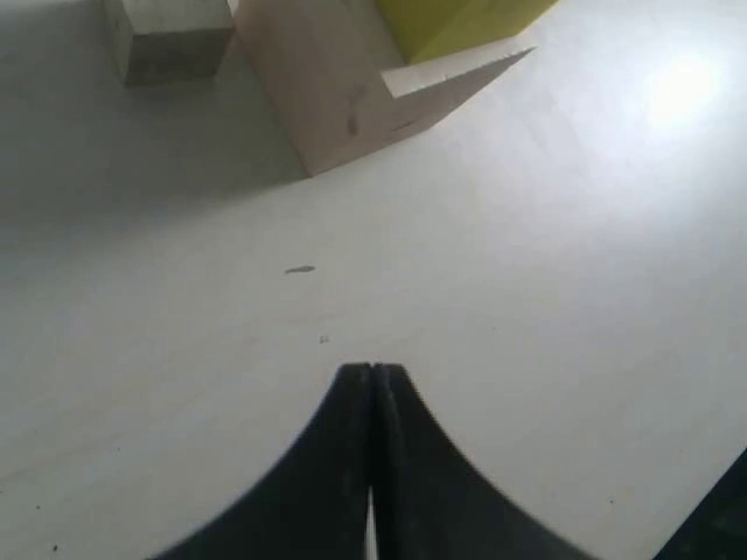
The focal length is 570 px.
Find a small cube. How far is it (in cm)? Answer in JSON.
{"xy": [167, 41], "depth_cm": 21.2}
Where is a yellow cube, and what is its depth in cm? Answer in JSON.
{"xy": [428, 28], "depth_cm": 18.3}
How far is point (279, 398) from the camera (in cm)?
23.3
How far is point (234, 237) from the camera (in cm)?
24.0
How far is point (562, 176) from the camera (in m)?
0.335
